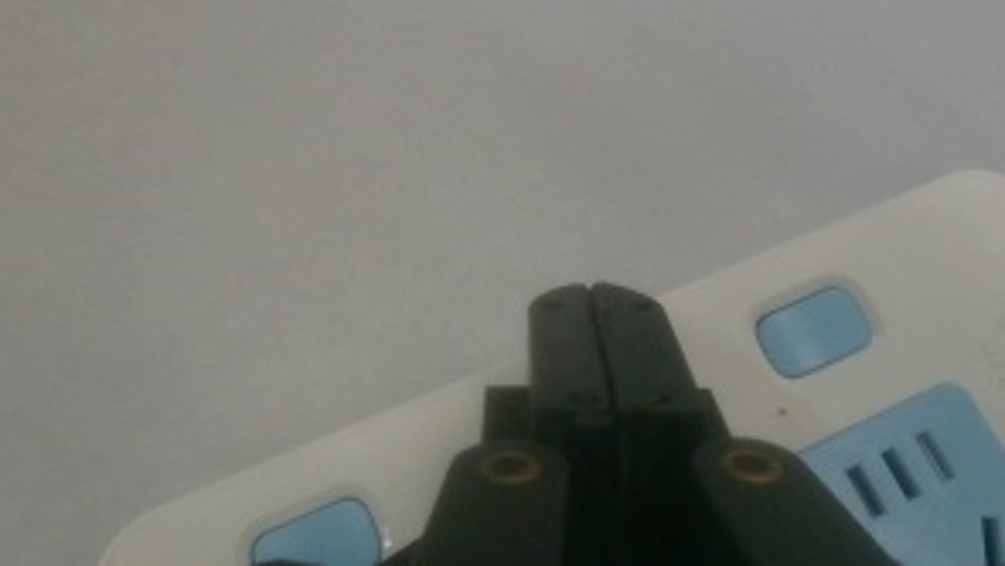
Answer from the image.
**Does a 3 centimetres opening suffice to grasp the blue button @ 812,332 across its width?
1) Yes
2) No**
1)

